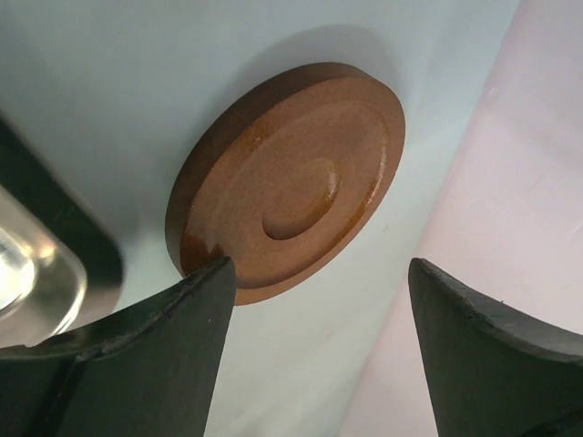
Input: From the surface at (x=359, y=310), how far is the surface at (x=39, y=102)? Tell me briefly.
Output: Between the surface at (x=359, y=310) and the surface at (x=39, y=102), the distance is 29.0cm.
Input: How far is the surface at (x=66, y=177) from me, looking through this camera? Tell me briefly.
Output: Looking through the camera, the surface at (x=66, y=177) is about 9.9cm away.
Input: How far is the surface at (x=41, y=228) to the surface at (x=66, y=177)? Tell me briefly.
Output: Between the surface at (x=41, y=228) and the surface at (x=66, y=177), the distance is 1.5cm.
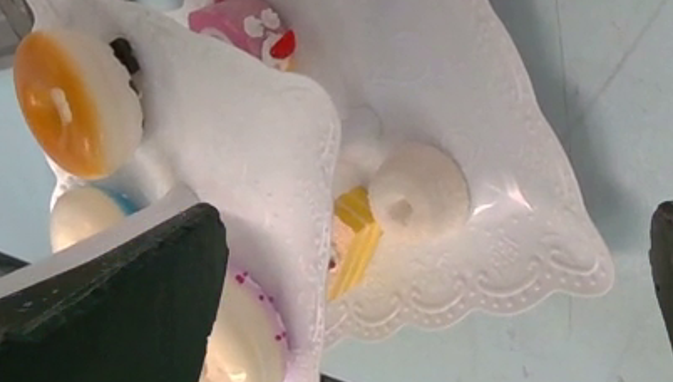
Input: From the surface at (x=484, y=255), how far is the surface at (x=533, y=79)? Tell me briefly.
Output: Between the surface at (x=484, y=255) and the surface at (x=533, y=79), the distance is 10.3cm.
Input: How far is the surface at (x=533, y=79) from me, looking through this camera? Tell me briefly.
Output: Looking through the camera, the surface at (x=533, y=79) is about 34.6cm away.
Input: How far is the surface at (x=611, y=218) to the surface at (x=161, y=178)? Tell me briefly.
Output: Between the surface at (x=611, y=218) and the surface at (x=161, y=178), the distance is 21.5cm.
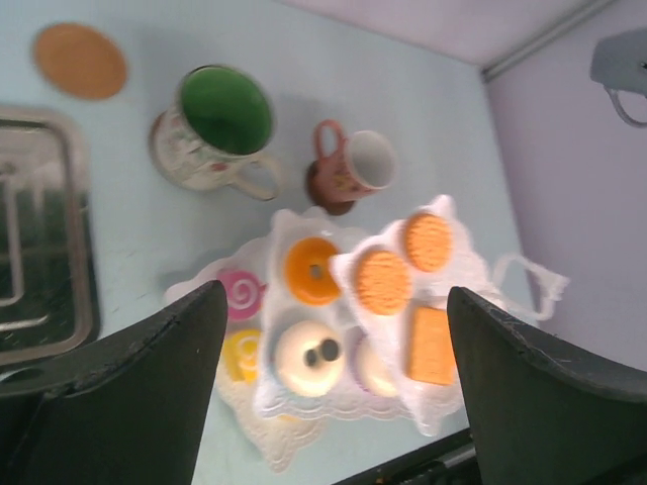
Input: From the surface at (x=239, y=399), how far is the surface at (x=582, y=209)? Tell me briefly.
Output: Between the surface at (x=239, y=399) and the surface at (x=582, y=209), the distance is 72.8cm.
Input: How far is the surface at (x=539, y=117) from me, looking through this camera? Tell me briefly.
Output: Looking through the camera, the surface at (x=539, y=117) is about 88.8cm away.
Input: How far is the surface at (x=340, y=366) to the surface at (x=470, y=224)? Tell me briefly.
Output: Between the surface at (x=340, y=366) and the surface at (x=470, y=224), the distance is 50.5cm.
